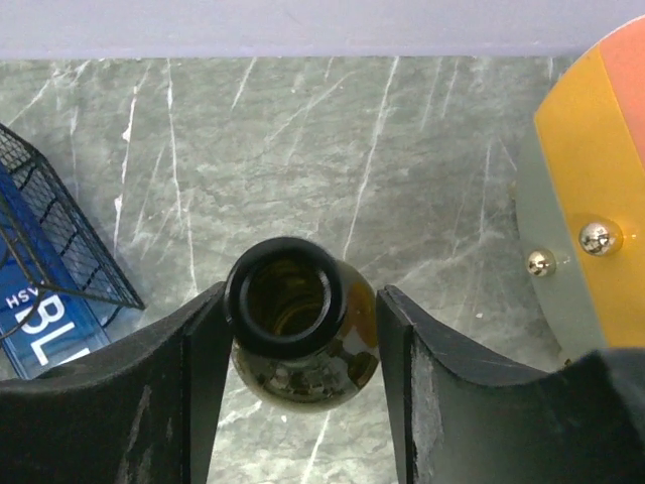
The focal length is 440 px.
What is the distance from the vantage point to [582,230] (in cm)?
27.0

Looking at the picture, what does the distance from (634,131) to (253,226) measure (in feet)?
0.97

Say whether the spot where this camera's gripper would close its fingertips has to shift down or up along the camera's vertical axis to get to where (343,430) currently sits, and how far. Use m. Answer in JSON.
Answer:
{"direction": "down", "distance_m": 0.139}

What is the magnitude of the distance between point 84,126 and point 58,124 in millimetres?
27

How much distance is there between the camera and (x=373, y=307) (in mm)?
193

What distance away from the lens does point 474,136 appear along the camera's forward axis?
43.5 cm

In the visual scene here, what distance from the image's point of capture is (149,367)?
81 millimetres

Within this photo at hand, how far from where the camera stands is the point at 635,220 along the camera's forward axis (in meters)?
0.25

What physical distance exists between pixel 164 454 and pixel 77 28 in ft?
1.54

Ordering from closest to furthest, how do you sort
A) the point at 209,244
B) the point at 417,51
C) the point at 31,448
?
1. the point at 31,448
2. the point at 209,244
3. the point at 417,51

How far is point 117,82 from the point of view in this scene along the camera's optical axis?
45.4 cm

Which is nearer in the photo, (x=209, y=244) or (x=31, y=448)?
(x=31, y=448)

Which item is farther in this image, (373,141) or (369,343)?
(373,141)

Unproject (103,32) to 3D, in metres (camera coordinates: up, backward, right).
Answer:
(0.207, -0.428, -0.217)

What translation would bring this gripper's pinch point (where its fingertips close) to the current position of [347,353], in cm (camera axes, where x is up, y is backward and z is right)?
(-2.8, -3.1, 1.6)

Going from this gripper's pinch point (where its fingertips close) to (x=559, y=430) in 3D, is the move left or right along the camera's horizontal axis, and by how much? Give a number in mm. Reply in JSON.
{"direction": "right", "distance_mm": 28}

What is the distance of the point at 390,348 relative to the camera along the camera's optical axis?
0.398 ft

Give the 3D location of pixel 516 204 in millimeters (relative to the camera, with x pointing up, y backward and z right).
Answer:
(33, -377, 168)

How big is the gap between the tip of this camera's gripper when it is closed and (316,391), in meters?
0.06

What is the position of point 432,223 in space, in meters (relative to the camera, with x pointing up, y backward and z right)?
(0.017, -0.411, 0.104)

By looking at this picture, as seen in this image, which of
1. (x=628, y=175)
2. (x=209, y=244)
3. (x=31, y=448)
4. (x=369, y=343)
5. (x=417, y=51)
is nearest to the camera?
(x=31, y=448)

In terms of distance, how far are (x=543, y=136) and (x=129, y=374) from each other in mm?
331

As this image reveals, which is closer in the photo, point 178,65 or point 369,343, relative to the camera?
point 369,343

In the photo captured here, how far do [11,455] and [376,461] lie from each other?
0.35 meters

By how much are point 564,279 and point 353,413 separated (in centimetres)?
19.9

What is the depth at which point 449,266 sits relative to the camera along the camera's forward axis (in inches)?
15.76

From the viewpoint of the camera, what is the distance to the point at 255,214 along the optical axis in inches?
16.34
